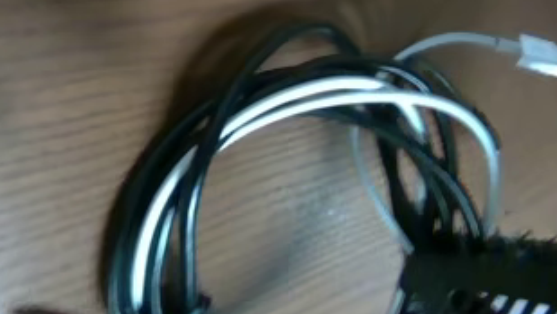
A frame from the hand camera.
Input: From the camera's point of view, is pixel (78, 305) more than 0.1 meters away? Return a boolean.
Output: true
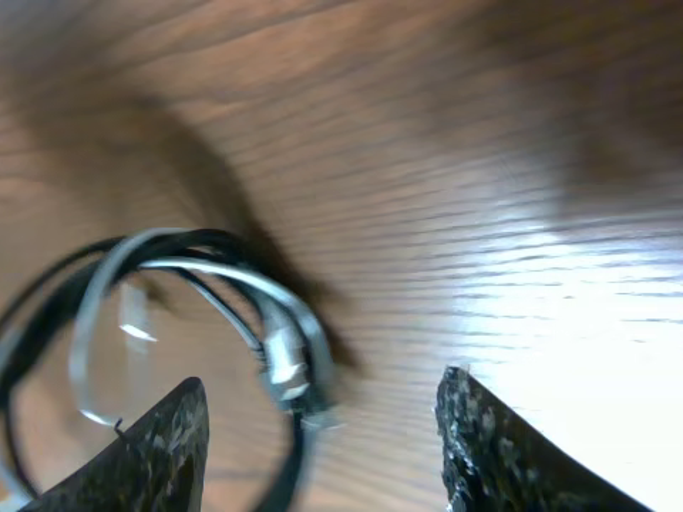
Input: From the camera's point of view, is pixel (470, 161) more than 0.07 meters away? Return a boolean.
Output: true
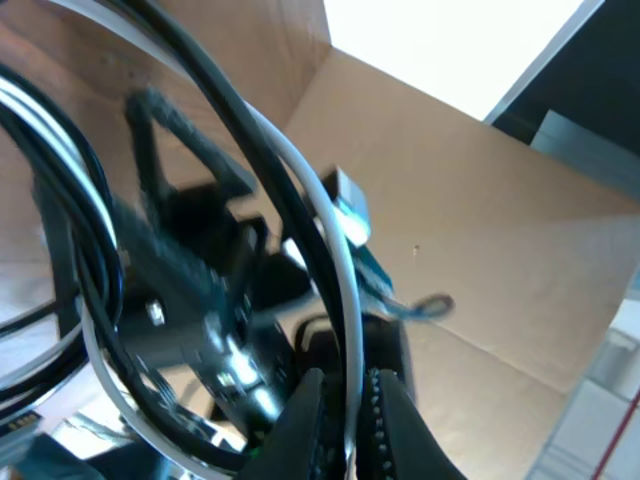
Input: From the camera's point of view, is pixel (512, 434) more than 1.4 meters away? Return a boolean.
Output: false
